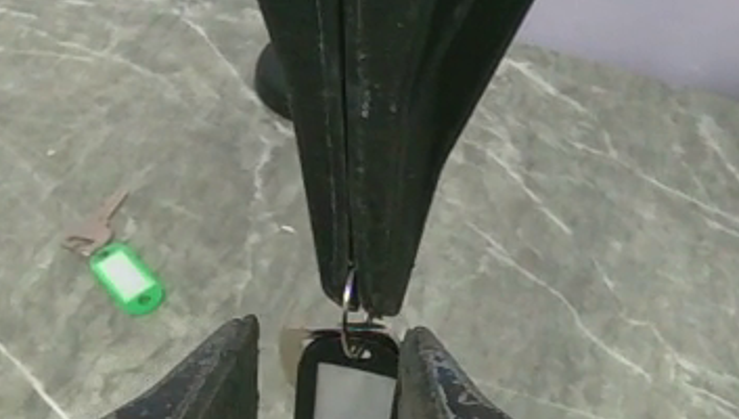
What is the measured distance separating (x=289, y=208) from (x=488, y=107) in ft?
0.541

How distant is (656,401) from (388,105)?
1.087ft

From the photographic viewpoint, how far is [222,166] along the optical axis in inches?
20.91

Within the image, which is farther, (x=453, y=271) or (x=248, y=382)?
(x=453, y=271)

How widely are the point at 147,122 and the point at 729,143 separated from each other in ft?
1.214

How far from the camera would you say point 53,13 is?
0.651 metres

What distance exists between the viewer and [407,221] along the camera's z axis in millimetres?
148

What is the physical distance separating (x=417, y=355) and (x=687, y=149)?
49.2cm

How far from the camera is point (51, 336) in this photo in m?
0.425

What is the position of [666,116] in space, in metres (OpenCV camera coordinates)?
(0.198, -0.062, 0.605)

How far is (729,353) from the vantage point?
0.447 m

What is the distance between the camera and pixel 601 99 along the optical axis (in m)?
0.614

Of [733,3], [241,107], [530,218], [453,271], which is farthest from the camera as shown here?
[733,3]

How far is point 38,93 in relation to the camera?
575mm

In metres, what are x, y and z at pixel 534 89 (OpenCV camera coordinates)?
(0.112, -0.081, 0.618)

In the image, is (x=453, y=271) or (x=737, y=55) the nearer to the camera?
(x=453, y=271)

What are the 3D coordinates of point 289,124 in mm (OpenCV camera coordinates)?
(-49, -52, 567)

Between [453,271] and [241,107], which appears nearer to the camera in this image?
[453,271]

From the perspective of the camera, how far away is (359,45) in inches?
5.19

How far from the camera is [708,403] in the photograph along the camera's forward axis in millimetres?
421

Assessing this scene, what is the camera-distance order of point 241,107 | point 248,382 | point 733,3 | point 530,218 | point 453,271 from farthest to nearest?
point 733,3
point 241,107
point 530,218
point 453,271
point 248,382

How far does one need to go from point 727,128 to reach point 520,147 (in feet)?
0.481

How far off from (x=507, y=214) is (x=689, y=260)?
10.3 cm
